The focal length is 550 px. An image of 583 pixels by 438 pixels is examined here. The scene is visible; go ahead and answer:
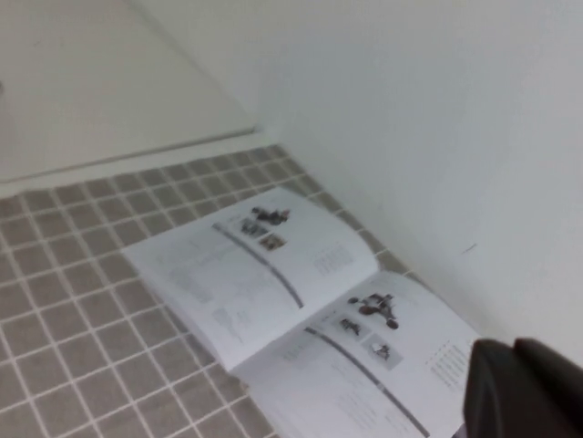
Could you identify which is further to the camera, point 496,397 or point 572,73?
point 572,73

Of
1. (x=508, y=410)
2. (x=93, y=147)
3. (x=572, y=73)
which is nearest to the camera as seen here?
(x=508, y=410)

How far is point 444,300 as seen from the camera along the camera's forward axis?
2.394ft

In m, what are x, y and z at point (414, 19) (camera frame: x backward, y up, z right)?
(-0.644, 0.244, 0.143)

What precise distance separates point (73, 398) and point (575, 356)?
0.537 meters

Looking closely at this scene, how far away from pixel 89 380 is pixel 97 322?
67 mm

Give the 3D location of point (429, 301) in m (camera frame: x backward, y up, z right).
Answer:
(-0.700, -0.089, 0.176)

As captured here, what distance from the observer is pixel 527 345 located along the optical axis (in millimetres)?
111

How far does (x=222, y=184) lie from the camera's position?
30.54 inches

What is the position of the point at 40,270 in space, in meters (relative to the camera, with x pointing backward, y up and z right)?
(-0.601, -0.043, -0.269)

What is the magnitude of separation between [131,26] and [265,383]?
76.3 cm

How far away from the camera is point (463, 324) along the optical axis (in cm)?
68.6

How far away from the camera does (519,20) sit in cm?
55.2

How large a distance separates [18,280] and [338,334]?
0.347 m

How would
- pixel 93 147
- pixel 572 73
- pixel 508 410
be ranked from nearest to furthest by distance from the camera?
1. pixel 508 410
2. pixel 572 73
3. pixel 93 147

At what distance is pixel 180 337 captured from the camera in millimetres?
587

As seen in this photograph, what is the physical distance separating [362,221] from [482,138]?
23.7 centimetres

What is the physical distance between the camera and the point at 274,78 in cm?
88.7

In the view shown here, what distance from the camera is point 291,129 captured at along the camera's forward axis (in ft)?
2.918

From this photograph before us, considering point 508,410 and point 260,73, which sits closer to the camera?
point 508,410

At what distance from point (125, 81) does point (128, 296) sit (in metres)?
0.433

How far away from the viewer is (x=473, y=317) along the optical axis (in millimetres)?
719
